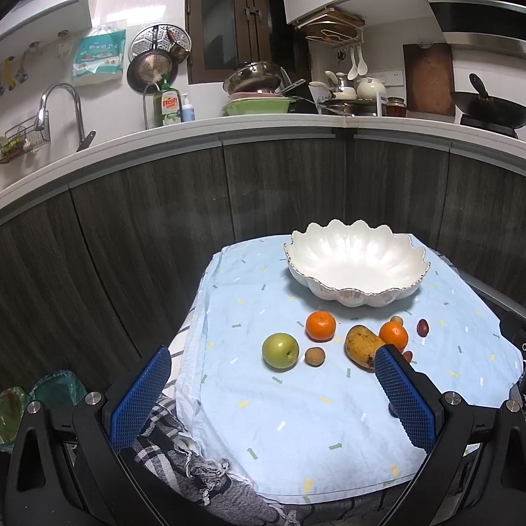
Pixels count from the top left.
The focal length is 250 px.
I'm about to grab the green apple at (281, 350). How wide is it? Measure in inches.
1.9
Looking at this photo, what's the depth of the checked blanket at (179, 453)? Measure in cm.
16.8
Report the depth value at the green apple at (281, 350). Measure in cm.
30.1
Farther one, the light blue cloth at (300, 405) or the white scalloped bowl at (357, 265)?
white scalloped bowl
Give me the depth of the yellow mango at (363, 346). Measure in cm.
29.9
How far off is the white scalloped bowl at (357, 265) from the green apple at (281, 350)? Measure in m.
0.304
